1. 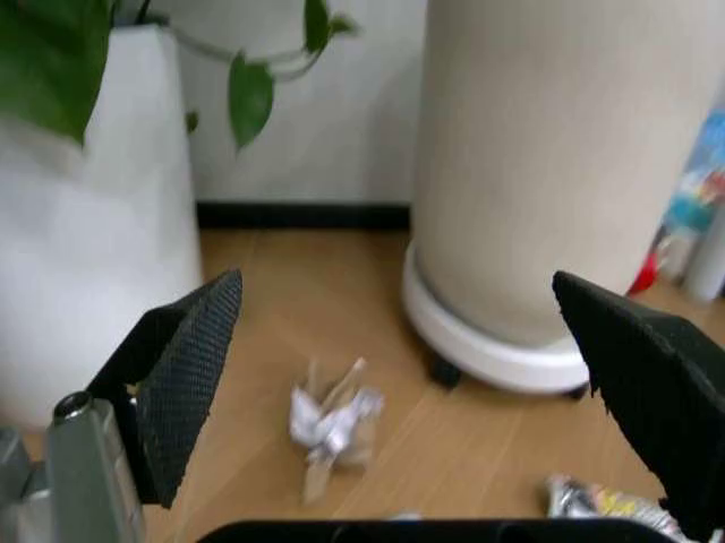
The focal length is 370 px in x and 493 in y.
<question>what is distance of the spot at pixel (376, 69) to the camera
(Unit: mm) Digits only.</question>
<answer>892</answer>
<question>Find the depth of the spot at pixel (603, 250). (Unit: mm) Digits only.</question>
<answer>467</answer>
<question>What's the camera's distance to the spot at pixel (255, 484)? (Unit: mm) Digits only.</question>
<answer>546</answer>
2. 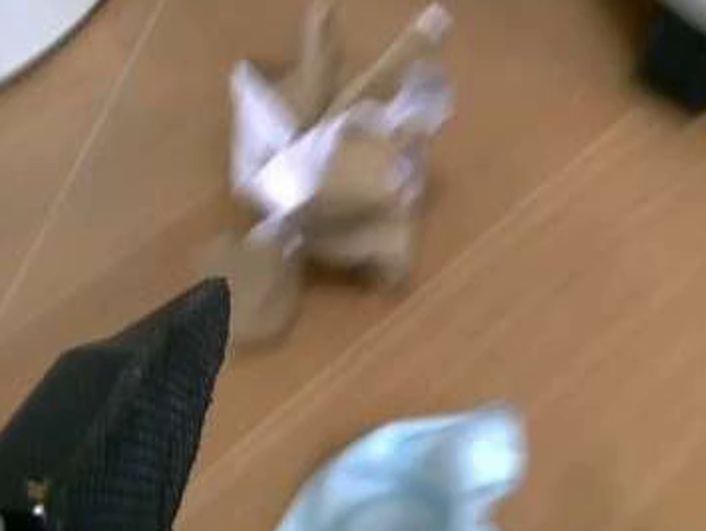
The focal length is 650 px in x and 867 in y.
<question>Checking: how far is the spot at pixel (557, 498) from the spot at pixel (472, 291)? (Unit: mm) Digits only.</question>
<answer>110</answer>
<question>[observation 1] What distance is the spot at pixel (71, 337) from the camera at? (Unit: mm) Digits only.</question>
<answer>499</answer>
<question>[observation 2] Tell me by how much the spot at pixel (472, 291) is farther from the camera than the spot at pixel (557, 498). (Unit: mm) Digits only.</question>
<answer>73</answer>
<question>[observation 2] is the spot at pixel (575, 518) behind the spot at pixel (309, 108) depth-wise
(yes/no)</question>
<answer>no</answer>
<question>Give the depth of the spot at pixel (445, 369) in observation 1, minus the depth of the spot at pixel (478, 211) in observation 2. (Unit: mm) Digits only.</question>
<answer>263</answer>
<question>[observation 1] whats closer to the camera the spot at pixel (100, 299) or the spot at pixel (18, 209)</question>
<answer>spot at pixel (18, 209)</answer>
